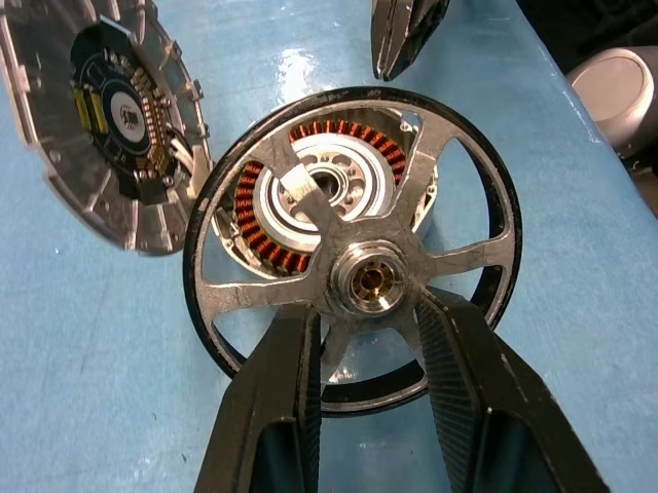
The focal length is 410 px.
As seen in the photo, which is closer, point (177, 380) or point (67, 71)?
point (67, 71)

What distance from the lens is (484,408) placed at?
0.061 meters

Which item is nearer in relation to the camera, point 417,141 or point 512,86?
point 417,141

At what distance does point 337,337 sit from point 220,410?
42 mm

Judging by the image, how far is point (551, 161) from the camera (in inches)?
7.80

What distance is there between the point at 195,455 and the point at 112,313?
0.250ft

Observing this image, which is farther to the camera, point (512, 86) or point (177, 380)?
point (512, 86)

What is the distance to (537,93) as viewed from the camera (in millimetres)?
215

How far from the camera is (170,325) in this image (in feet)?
0.603

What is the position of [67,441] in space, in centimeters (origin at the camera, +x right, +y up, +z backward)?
(-10.8, -7.8, -16.7)

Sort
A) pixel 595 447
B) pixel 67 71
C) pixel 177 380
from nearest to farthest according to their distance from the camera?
pixel 67 71 → pixel 595 447 → pixel 177 380

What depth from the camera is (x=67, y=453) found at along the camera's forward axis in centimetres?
16.5

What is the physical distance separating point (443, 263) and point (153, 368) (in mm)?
138

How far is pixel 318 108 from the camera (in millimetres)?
88

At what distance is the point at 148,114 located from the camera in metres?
0.144

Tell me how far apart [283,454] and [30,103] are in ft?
0.309

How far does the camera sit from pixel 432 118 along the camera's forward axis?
0.090 meters

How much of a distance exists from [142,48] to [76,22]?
0.105 ft

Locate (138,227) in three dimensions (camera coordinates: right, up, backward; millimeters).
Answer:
(-58, 7, -123)

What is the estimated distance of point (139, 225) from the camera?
0.406 ft

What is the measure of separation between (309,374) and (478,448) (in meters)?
0.029

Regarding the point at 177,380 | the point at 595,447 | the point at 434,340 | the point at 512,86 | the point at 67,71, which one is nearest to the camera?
the point at 434,340

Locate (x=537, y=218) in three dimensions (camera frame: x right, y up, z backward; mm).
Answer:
(95, 15, -187)
